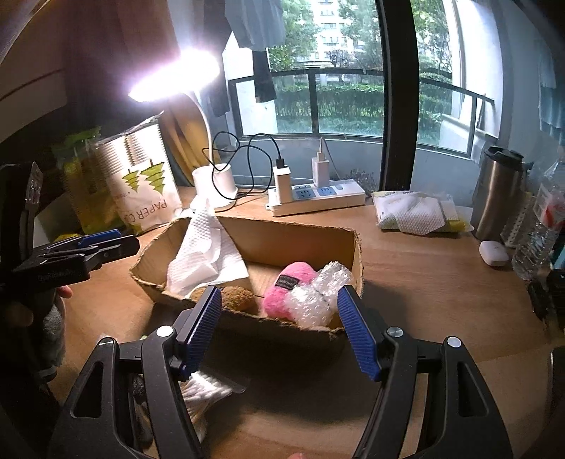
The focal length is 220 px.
Between the surface at (x=397, y=237) and the surface at (x=275, y=198), the lens is nearest to the surface at (x=397, y=237).
Between the brown plush @ (x=235, y=298) and the shallow cardboard box @ (x=283, y=240), the lens is nearest to the brown plush.
Between the white textured cloth @ (x=205, y=254) and the tissue pack @ (x=417, y=212), the lens is nearest to the white textured cloth.
